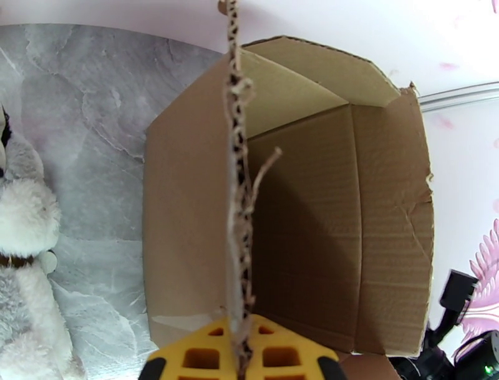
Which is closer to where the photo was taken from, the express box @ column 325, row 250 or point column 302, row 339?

It looks like point column 302, row 339 is nearer.

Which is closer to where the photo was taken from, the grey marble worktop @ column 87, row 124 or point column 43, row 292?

It looks like point column 43, row 292 is nearer.

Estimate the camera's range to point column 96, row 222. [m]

It's about 0.221 m away.

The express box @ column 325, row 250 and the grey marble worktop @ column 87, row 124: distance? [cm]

~26.1 cm

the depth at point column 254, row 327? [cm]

7.9 cm, roughly.

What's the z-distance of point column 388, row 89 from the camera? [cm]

Somewhere near 16.1 cm.

